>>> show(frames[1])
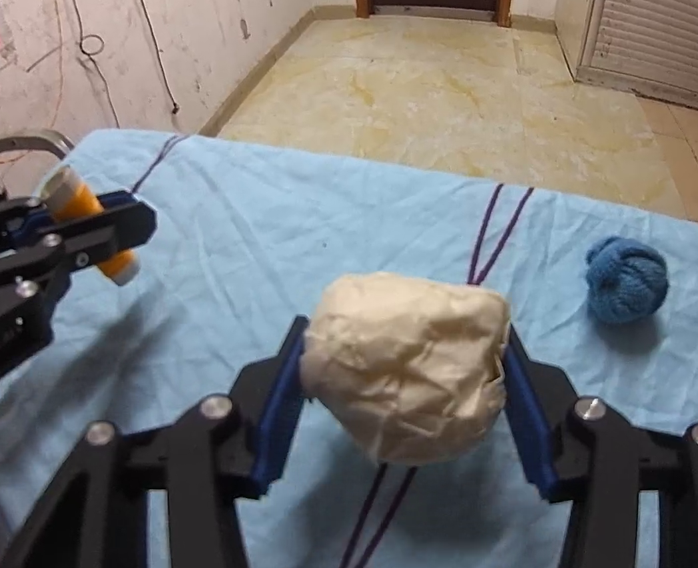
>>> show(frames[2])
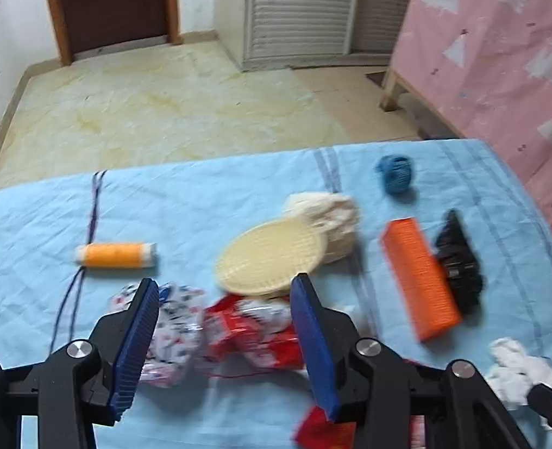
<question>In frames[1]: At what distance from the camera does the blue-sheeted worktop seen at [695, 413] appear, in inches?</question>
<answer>4.5 in</answer>
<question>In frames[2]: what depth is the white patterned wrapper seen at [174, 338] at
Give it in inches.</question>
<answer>6.5 in</answer>
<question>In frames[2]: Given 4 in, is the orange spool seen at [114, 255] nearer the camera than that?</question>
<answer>No</answer>
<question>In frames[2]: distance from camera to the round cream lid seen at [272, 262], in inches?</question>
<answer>7.8 in</answer>
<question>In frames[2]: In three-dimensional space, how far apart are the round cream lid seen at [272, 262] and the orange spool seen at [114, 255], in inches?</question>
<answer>4.2 in</answer>
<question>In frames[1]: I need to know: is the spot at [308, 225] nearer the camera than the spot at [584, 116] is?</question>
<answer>Yes</answer>
